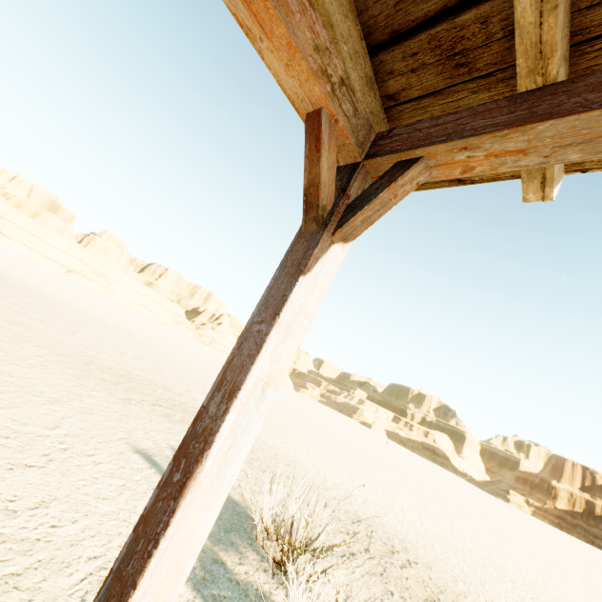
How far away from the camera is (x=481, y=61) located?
1.16 metres

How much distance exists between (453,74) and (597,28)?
1.40ft

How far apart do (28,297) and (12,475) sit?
15.6m

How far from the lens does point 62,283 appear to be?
4162 centimetres

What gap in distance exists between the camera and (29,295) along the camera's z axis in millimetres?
15488

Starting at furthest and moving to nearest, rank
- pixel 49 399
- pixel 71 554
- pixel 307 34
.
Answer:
pixel 49 399, pixel 71 554, pixel 307 34

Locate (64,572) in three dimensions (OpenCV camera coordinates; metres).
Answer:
(-1.84, 2.12, 2.37)

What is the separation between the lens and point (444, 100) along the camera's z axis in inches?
52.1

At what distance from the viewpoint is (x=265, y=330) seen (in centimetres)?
118

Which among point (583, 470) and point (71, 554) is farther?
point (583, 470)

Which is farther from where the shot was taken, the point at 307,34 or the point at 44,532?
the point at 44,532

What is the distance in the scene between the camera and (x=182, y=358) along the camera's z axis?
23.4m

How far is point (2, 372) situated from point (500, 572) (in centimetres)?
1330

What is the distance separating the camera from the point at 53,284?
1254 inches

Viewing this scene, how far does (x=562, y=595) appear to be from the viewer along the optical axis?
9.90 metres

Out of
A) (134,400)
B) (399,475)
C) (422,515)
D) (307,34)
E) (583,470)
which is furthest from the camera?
(583,470)

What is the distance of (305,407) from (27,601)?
43939 millimetres

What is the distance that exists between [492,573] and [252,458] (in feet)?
24.3

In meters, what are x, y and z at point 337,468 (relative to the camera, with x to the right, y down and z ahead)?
(1.44, 6.55, 11.91)

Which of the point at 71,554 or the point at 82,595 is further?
the point at 71,554

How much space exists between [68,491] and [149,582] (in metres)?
3.28

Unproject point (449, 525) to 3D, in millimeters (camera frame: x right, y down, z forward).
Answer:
(5807, 8794, 11910)

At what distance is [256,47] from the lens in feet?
3.69
